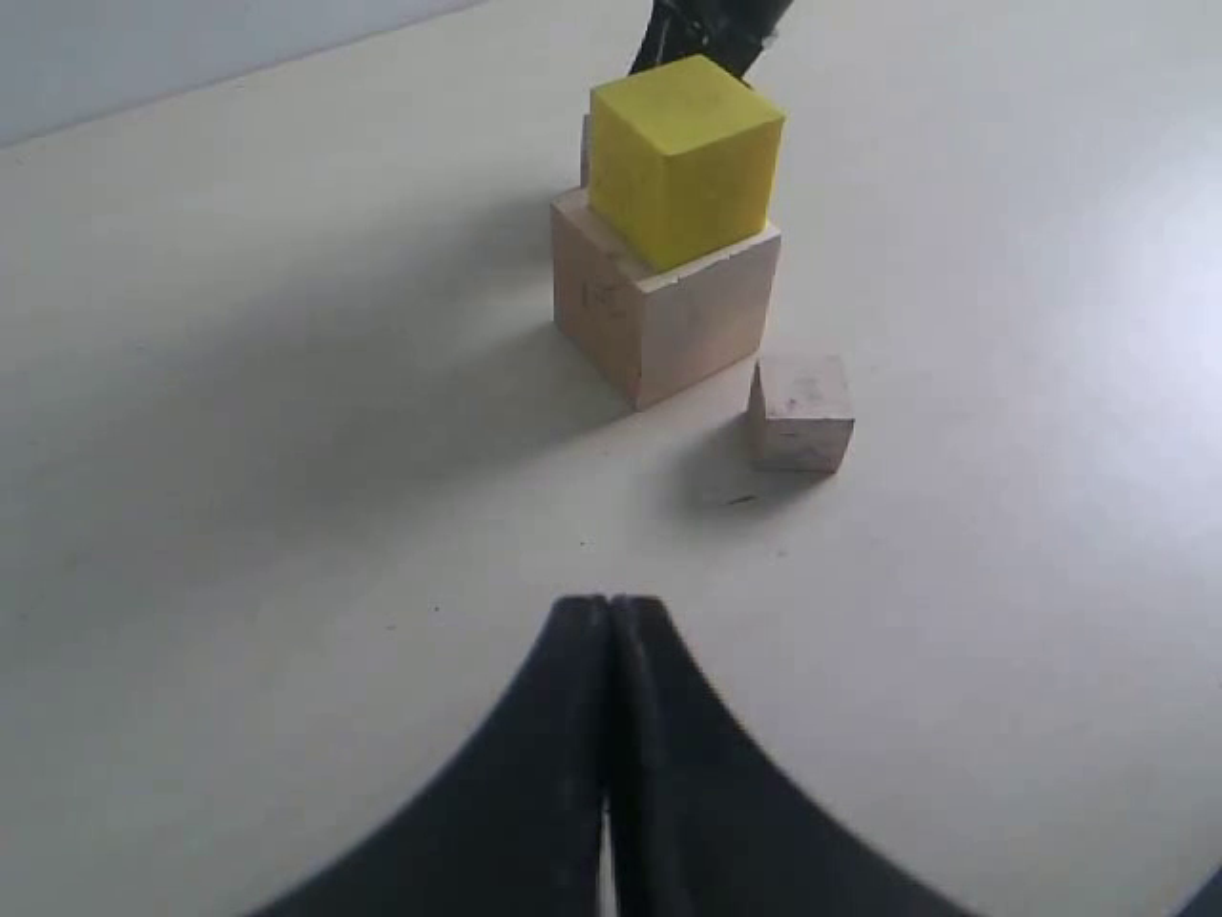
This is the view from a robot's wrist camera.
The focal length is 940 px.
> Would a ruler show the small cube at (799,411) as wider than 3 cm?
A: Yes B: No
A
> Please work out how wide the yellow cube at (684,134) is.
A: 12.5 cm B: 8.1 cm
B
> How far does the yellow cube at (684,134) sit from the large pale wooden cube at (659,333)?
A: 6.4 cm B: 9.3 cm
B
